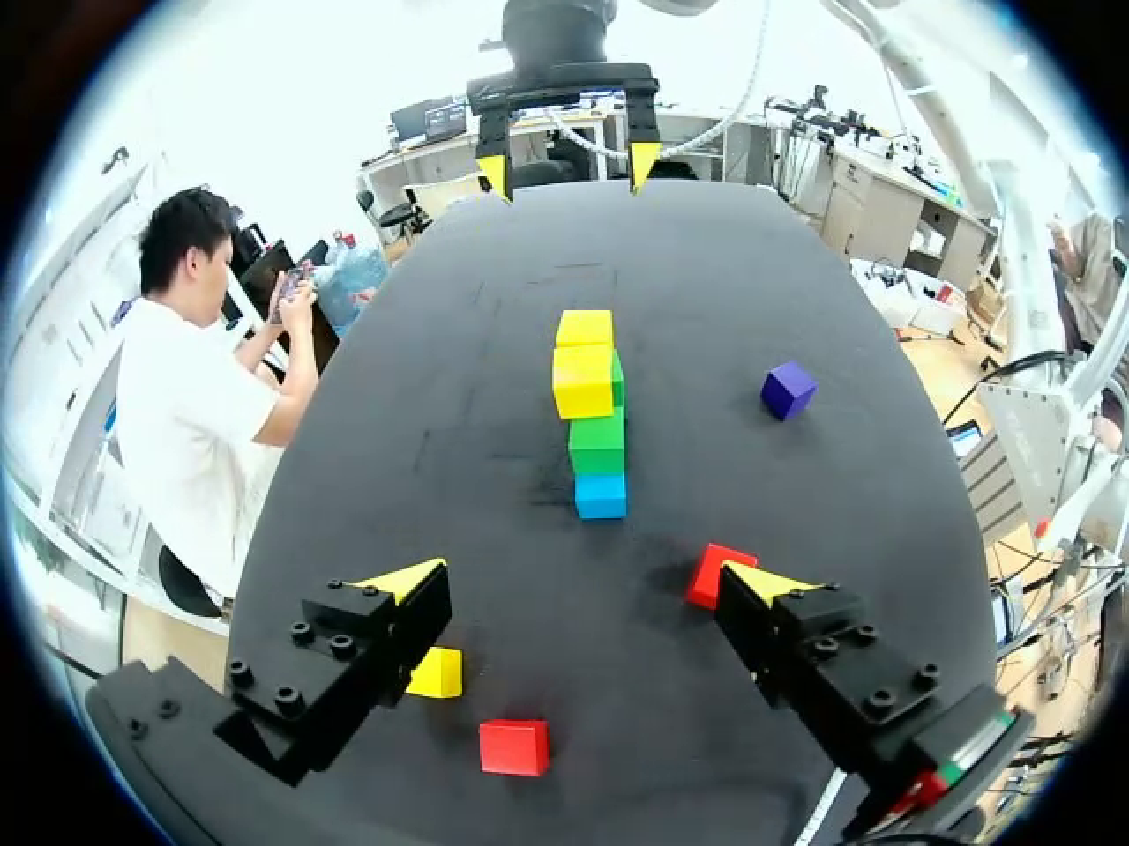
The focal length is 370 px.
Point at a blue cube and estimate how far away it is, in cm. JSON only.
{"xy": [602, 494], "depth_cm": 21.6}
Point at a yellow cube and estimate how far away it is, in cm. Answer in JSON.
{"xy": [583, 369], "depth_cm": 19.5}
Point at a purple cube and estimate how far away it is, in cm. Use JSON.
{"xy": [789, 388], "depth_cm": 24.7}
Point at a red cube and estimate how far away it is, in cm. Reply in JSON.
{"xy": [512, 744], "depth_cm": 13.7}
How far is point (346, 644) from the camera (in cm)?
5.1
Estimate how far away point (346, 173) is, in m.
1.71
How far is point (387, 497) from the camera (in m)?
0.26
